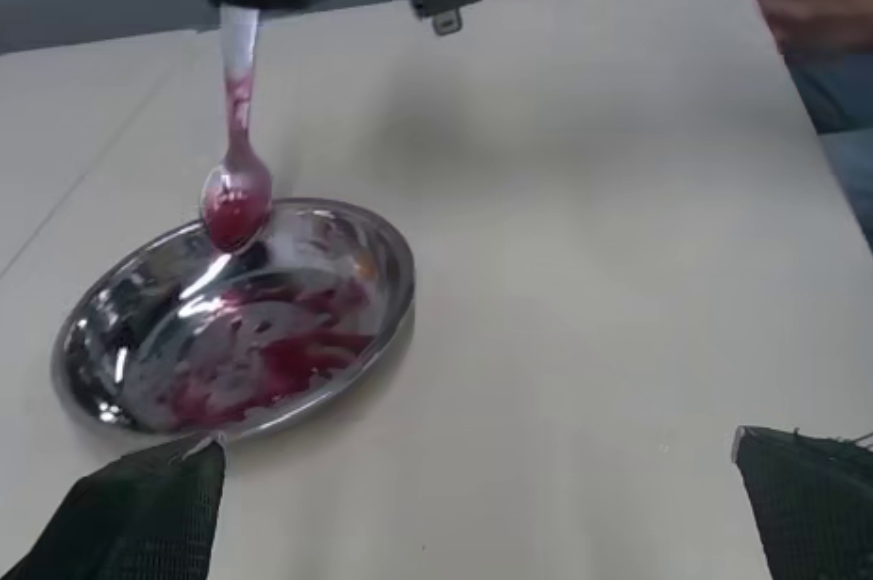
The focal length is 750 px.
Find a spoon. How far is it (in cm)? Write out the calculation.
Position in the image: (236, 196)
Endpoints: (235, 8), (235, 251)
Apparent size = 251 - 8 = 243 px
Physical size ≈ 9.5 cm
Depth = focal length · physical size / apparent size = 750 · 9.5 / 243 = 29.3 cm
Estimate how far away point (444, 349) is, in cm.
27.9
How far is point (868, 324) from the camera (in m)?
0.25
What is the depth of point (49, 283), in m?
0.37
